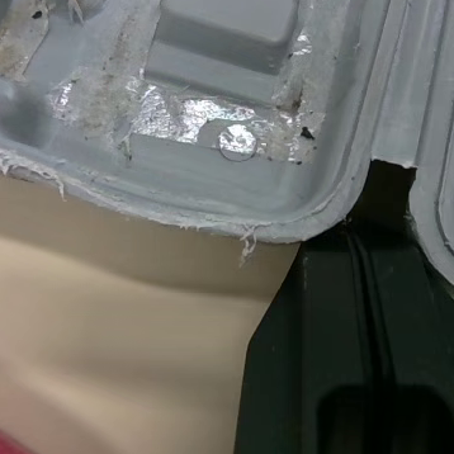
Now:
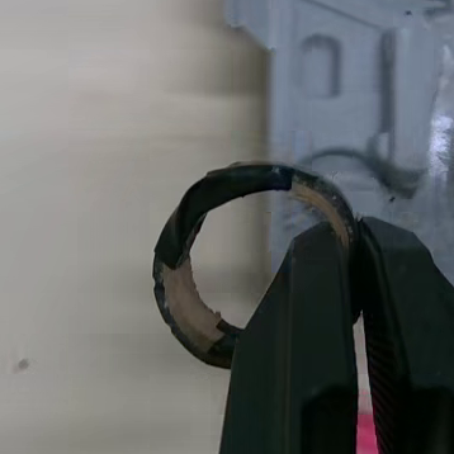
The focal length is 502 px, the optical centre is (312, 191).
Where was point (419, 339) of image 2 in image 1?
on the gripper
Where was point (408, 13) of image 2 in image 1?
out of view
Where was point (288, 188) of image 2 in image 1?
moved
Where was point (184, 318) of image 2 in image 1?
moved
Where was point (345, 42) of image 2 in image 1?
out of view
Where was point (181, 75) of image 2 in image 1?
out of view
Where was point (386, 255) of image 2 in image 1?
on the gripper
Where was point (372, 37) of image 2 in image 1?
out of view
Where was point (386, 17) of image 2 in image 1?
out of view
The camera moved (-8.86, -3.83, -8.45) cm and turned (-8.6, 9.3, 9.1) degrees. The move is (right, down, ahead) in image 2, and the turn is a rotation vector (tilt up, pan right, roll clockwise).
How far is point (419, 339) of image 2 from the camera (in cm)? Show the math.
Same point in image 1: it moves with the camera, so can't triangulate
Estimated depth ≈ 6.4 cm
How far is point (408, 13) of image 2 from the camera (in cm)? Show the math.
Same point in image 1: out of view, so can't triangulate
Estimated depth ≈ 18.3 cm
